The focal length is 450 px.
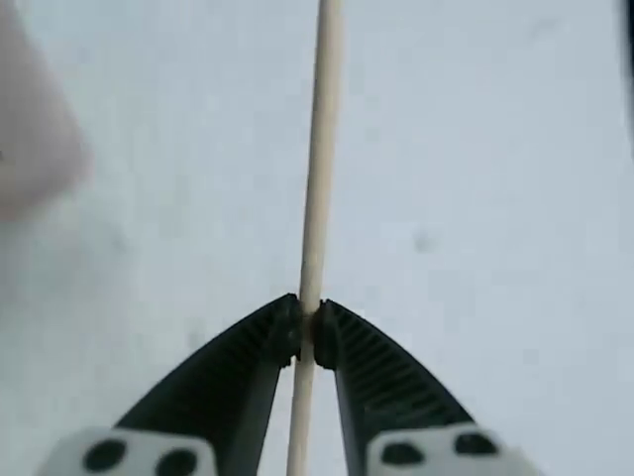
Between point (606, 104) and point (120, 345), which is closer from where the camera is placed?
point (120, 345)

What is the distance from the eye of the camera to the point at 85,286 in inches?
8.19

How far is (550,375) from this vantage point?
0.30 m

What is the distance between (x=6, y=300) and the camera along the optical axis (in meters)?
0.20

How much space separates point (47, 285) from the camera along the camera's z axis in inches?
7.97

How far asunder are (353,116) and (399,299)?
0.11 m

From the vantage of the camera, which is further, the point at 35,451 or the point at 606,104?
the point at 606,104

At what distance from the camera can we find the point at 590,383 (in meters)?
0.31

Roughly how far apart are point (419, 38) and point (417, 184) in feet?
0.28

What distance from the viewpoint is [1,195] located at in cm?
19.7

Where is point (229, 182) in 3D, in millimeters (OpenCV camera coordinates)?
(-51, -29, 232)

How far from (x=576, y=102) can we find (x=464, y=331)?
0.596 ft

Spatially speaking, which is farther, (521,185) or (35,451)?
(521,185)

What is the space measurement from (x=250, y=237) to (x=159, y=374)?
0.08 m

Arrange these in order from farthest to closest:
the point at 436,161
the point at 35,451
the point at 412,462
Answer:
1. the point at 436,161
2. the point at 35,451
3. the point at 412,462

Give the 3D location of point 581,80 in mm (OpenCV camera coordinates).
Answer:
(179, -112, 317)

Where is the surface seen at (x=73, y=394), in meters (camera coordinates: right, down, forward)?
(-0.116, 0.071, 0.204)

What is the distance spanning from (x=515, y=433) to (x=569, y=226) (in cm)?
14.5

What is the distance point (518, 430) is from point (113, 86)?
307 millimetres

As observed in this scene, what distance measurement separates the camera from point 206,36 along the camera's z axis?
0.741 feet

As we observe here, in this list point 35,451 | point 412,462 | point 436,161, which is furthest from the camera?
point 436,161

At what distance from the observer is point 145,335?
216mm

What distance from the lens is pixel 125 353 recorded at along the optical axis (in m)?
0.21
